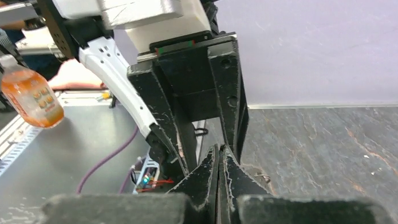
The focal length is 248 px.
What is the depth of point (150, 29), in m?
0.178
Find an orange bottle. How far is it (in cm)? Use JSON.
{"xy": [30, 97], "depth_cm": 62.4}
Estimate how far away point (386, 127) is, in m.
0.623
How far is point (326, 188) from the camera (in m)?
0.501
